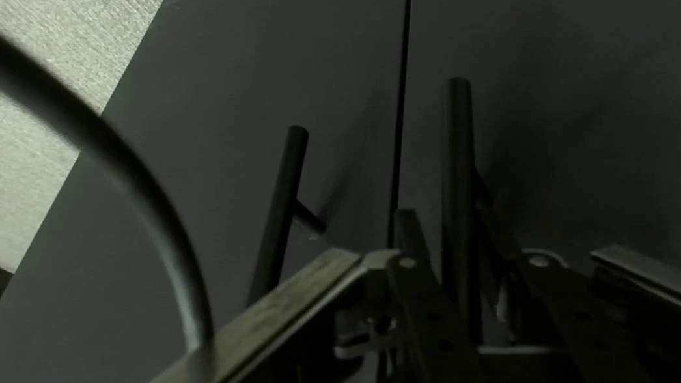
<question>How distant is the spot at pixel 53,183 from the spot at pixel 421,44?
A: 5806 mm
B: 1598 mm
C: 3046 mm
D: 11067 mm</question>
<answer>B</answer>
<question>Could you estimate how far the spot at pixel 615,76 is from the camera?
A: 395 mm
B: 201 mm</question>
<answer>B</answer>
<question>Tell me if the spot at pixel 452,96 is beyond 100 mm from the camera.
A: No
B: Yes</question>
<answer>B</answer>
<question>Tell me which of the spot at pixel 53,183 and the spot at pixel 508,214 is more distant from the lens.
A: the spot at pixel 53,183
B: the spot at pixel 508,214</question>
<answer>A</answer>
<question>Of the spot at pixel 421,44 and the spot at pixel 40,315, which lies nearer to the camera?
A: the spot at pixel 40,315
B: the spot at pixel 421,44</question>
<answer>B</answer>
<question>Kindly provide the distance between the spot at pixel 615,76 and the spot at pixel 508,214.
A: 298 mm
B: 152 mm
C: 78 mm</question>
<answer>C</answer>
<question>Report the point-to-point distance between the spot at pixel 452,96 and the spot at pixel 602,14.
A: 99 mm
B: 378 mm
C: 193 mm</question>
<answer>A</answer>
<question>What's the range from the camera to the spot at pixel 602,14?
A: 224 mm
B: 112 mm
C: 448 mm
D: 56 mm</question>
<answer>A</answer>
